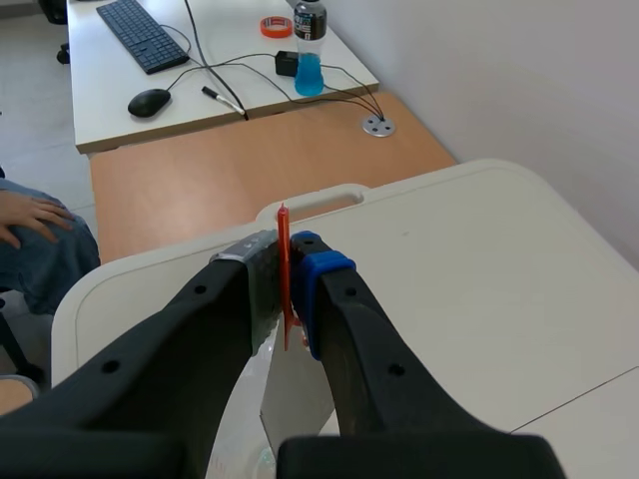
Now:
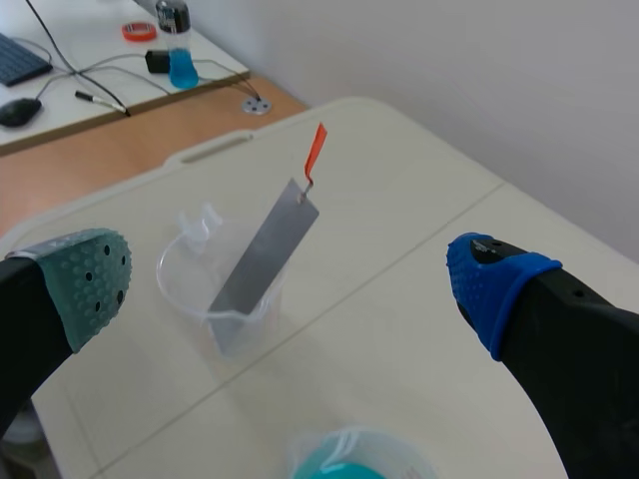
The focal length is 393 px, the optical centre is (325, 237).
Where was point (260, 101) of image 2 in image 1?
[383, 121]
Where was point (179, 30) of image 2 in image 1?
[313, 37]
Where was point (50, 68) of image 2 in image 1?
[187, 59]
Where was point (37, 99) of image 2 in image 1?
[168, 90]
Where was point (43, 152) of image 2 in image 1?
[161, 147]
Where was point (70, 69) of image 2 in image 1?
[203, 62]
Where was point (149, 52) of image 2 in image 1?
[280, 52]
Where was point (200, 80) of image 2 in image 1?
[324, 88]
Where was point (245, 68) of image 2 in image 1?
[374, 79]
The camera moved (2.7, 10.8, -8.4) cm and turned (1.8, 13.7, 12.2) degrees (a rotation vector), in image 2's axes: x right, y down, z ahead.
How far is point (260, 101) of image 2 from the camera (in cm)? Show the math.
Match in image 1: (383, 121)
Lens distortion: small
Corrected for the turn = (383, 121) rotated by (-1.8, -13.7, -12.2) degrees = (265, 135)
Disparity in y = 135 - 101 = 34 px
Pixels from centre = 135 - 237 = -102 px
Depth = (focal length * move down - pixels from centre * move ahead) / disparity = (393 * 10.8 - (-102) * (-8.4)) / 34 = (4244.4 - 856.8) / 34 = 3387.6 / 34 = 99.6 cm
